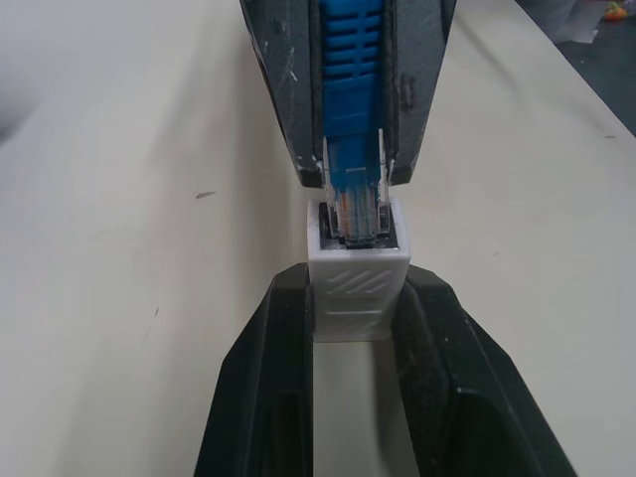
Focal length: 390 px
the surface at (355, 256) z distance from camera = 0.074 m
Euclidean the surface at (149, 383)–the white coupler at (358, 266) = 0.061 m
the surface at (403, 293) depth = 0.081 m
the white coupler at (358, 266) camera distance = 0.075 m
